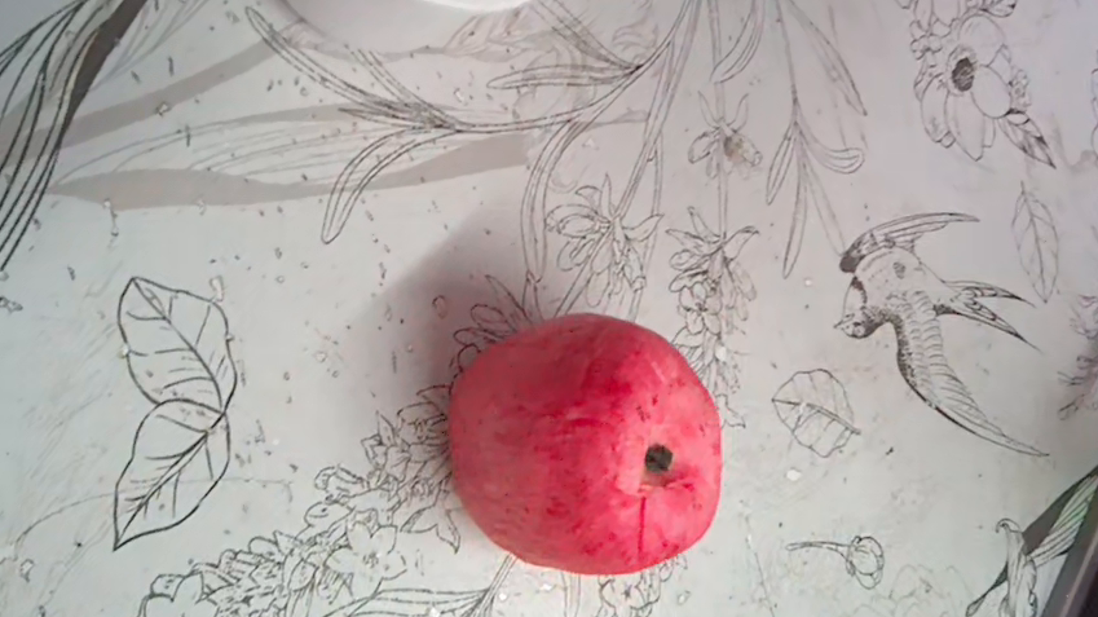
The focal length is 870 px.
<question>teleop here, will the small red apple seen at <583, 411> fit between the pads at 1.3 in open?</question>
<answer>no</answer>
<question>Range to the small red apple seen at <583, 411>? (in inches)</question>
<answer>8.8</answer>
